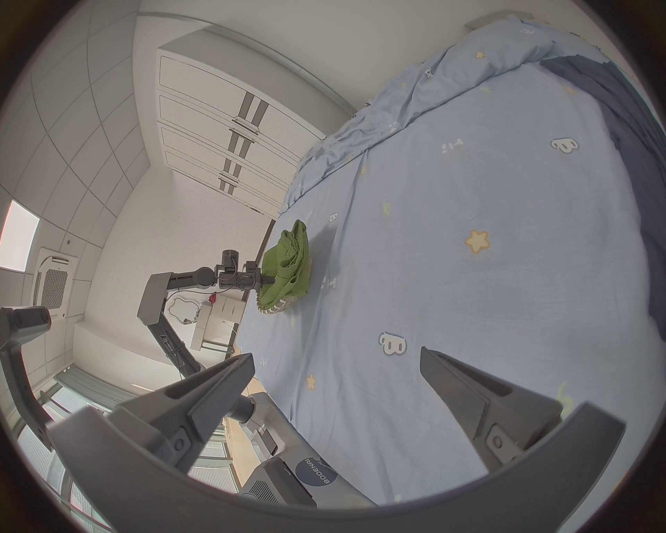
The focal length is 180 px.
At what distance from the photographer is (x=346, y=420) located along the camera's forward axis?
0.848 feet

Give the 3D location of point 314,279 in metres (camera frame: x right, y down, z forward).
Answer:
(-0.053, 0.036, 0.524)

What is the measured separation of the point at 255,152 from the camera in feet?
4.46

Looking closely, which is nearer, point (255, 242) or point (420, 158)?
point (420, 158)

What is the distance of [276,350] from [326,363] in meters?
0.27

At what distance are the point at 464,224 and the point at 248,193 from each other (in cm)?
229.9

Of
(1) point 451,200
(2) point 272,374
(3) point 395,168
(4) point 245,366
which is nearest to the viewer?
(4) point 245,366

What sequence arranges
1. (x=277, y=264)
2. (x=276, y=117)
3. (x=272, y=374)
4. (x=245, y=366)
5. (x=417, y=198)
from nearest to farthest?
(x=245, y=366) → (x=417, y=198) → (x=272, y=374) → (x=277, y=264) → (x=276, y=117)

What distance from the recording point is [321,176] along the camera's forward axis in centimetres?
81.4

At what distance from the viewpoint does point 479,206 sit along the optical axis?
0.22 metres

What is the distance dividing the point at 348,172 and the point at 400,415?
0.72 metres

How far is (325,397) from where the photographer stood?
0.32 m

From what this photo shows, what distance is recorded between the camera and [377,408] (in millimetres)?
230

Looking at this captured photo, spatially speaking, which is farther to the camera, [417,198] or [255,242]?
[255,242]

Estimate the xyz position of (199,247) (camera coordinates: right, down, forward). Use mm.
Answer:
(-2253, -335, 2626)

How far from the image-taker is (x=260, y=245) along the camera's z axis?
131.53 inches

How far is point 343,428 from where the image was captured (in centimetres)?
25.5

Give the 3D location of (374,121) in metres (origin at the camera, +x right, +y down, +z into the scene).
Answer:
(0.151, -0.519, 0.526)

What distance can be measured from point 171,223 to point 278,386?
3345mm

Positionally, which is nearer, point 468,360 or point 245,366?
point 245,366

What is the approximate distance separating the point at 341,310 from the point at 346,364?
0.11 metres

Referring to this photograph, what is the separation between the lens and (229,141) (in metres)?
1.26

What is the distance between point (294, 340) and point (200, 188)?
11.183 feet
